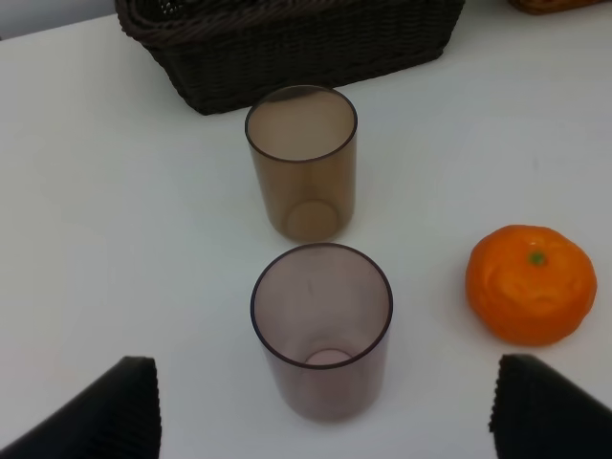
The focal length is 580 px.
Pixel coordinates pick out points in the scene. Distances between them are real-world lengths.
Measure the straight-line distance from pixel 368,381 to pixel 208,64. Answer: Roughly 27.7 centimetres.
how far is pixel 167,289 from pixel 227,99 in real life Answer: Roughly 17.7 centimetres.
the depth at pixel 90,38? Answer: Roughly 57.3 centimetres.
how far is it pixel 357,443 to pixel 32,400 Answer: Roughly 19.9 centimetres.
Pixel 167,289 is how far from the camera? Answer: Roughly 40.2 centimetres.
